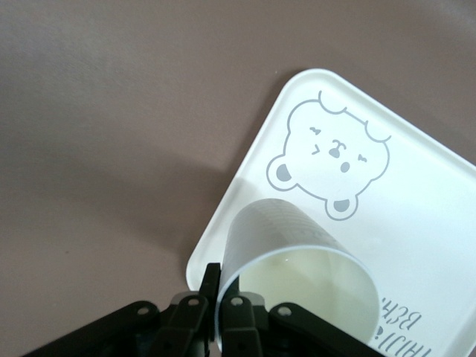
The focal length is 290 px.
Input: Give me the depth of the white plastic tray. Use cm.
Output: I'd say 26 cm.
